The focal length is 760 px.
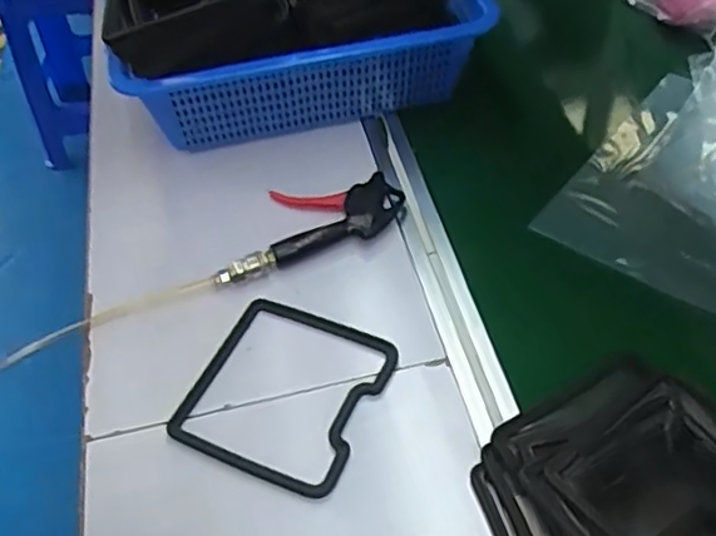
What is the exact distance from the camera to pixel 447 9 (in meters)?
0.77

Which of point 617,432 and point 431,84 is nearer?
point 617,432

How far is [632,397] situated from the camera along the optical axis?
562mm

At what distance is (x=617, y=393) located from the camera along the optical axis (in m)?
0.57

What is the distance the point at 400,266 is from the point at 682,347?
0.27 m

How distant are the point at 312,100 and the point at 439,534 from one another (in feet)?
1.49

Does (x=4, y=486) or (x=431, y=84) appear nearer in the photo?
(x=431, y=84)

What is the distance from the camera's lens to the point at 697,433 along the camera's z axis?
0.55m

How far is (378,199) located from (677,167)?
308mm

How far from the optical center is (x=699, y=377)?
682 mm

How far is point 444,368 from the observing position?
61.5 centimetres

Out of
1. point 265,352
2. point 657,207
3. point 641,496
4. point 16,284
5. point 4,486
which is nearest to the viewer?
point 641,496

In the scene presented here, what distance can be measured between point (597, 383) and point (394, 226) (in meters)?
0.24

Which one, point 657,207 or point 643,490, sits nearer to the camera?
point 643,490

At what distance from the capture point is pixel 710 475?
530 millimetres

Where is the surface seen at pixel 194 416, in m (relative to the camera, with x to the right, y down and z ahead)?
(-0.130, 0.119, 0.610)

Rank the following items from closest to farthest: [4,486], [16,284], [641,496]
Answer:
[641,496] < [4,486] < [16,284]

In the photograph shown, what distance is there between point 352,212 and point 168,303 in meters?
0.19

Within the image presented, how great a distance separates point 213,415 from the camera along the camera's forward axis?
0.61 metres

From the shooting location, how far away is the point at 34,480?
1348mm

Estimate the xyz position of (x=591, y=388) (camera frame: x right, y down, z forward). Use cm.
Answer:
(17.8, 9.2, 58.1)

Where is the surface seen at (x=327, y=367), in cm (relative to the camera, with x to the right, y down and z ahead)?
(-2.5, 8.2, 62.5)

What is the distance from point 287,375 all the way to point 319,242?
140 mm
